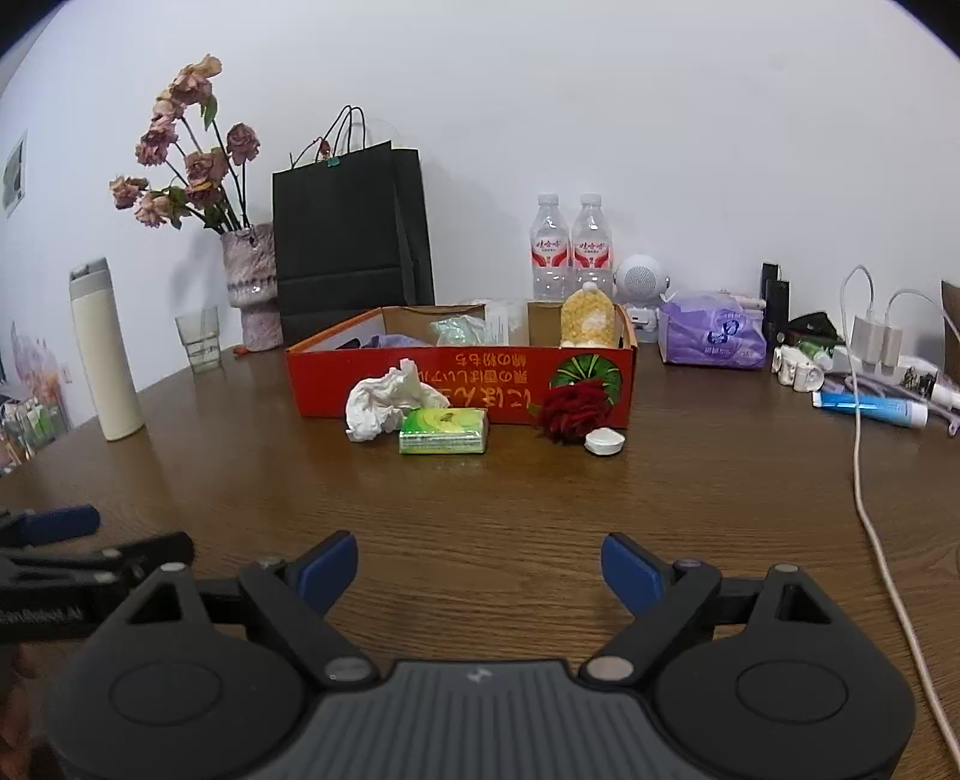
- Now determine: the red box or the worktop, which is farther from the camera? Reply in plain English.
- The red box is deeper.
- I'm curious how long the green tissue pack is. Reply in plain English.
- Roughly 7 centimetres at its longest.
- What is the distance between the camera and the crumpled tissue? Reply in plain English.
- Estimated at 36 centimetres.
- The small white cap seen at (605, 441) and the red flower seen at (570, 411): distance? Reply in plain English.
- About 3 centimetres.
